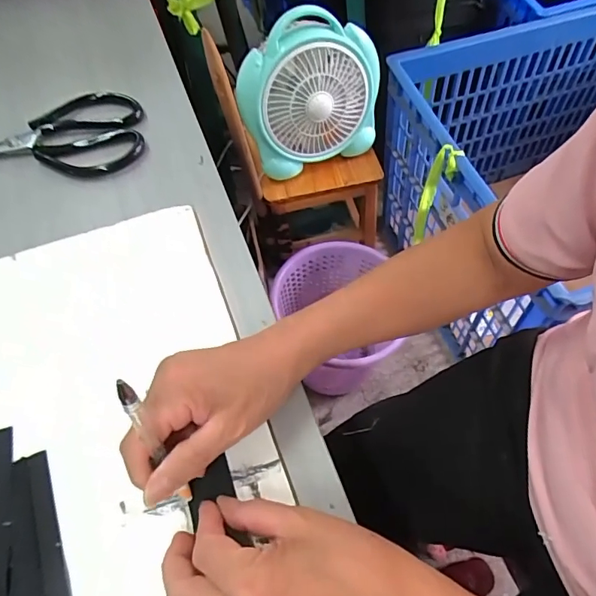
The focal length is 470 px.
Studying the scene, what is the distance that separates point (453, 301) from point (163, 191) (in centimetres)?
29.1

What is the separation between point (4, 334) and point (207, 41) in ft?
1.389

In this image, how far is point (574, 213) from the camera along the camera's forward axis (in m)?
0.281

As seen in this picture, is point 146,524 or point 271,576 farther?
point 146,524

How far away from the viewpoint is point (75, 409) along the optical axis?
356mm

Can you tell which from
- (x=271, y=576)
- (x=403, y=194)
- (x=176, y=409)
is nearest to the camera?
(x=271, y=576)

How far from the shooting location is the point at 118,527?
0.315 m

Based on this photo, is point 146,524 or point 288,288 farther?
point 288,288

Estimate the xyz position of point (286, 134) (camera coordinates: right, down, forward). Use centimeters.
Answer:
(-1.3, -27.0, 81.0)

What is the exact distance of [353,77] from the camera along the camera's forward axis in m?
0.790

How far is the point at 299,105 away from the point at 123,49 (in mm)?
277

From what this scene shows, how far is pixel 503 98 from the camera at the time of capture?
109.0 cm

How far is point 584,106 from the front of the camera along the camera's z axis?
47.63 inches

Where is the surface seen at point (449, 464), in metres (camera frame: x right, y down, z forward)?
(0.162, 0.178, 0.475)

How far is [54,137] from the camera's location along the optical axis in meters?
0.503

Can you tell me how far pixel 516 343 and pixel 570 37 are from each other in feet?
2.993

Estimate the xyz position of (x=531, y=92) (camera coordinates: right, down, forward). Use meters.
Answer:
(0.575, -0.501, 1.113)

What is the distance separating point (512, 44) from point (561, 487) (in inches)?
38.53

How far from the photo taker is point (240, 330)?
393 millimetres

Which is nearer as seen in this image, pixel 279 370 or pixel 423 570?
pixel 423 570

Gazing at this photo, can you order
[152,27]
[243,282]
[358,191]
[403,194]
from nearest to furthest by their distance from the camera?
1. [243,282]
2. [152,27]
3. [358,191]
4. [403,194]

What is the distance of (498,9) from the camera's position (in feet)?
3.518

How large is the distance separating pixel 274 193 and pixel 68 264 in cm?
49.8
